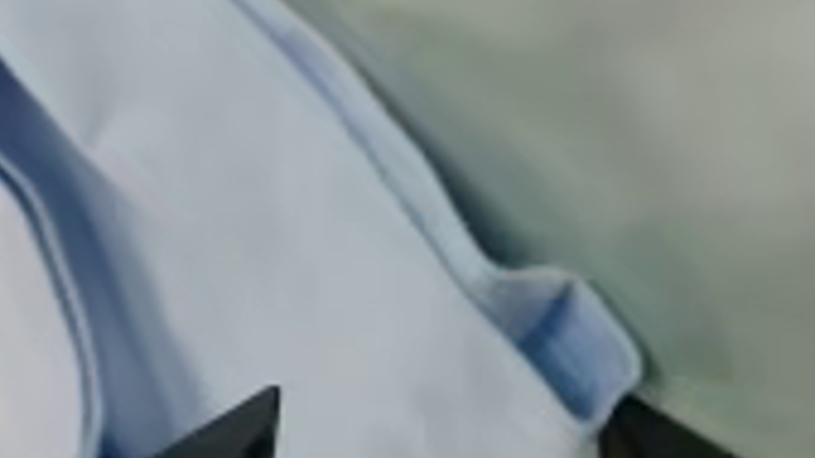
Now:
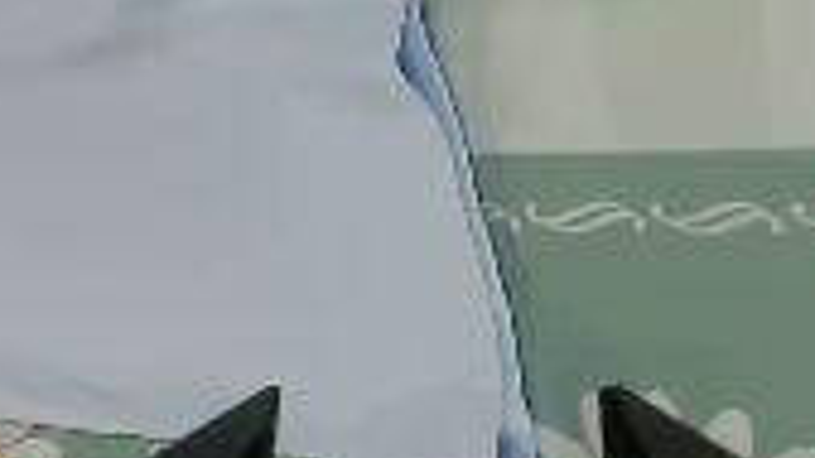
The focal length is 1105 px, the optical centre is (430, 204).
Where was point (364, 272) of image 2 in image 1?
out of view
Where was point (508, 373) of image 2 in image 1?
out of view
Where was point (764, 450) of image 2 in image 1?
out of view
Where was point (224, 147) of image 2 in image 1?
out of view
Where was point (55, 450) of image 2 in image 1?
out of view
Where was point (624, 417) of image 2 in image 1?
on the gripper
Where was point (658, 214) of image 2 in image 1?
out of view
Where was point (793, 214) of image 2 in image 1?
out of view
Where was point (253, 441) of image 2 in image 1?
on the gripper
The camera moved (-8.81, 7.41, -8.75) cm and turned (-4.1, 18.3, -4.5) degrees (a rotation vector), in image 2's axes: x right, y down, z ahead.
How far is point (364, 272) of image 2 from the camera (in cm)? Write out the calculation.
Match in image 1: out of view, so can't triangulate
Depth by eye: about 34.7 cm
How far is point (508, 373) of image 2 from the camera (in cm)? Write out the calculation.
Match in image 1: out of view, so can't triangulate
Depth by eye: about 33.9 cm
